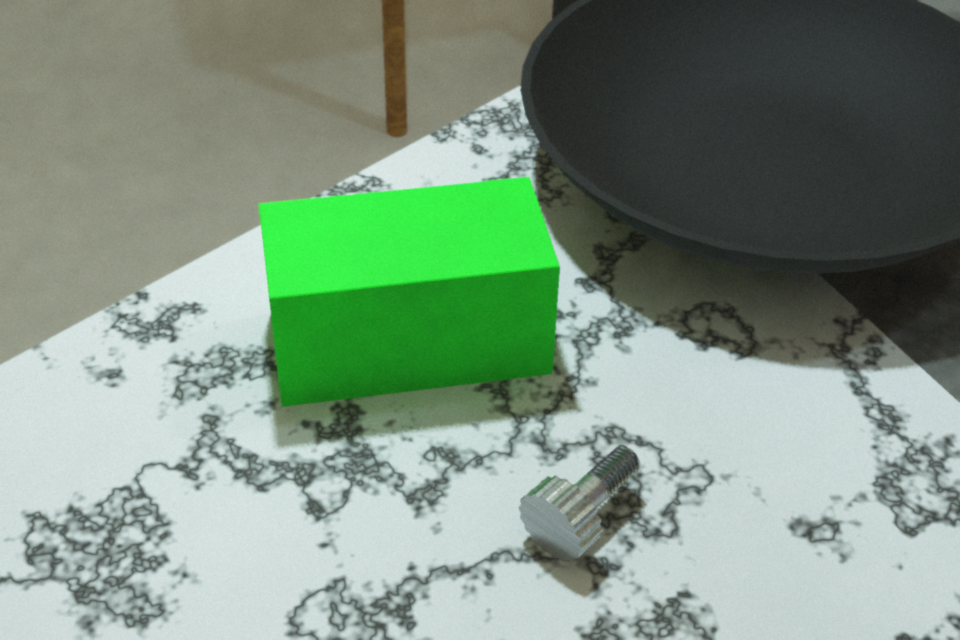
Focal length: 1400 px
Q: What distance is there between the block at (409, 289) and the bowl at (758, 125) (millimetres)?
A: 163 mm
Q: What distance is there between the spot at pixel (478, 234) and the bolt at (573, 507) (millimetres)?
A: 78 mm
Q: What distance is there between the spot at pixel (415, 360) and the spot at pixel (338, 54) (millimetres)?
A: 1706 mm
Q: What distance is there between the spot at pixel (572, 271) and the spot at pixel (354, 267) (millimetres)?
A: 83 mm
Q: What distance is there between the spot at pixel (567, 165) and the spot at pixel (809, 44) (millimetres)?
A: 129 mm
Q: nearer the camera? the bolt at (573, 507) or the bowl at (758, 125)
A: The bolt
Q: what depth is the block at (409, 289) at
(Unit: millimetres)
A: 347 mm
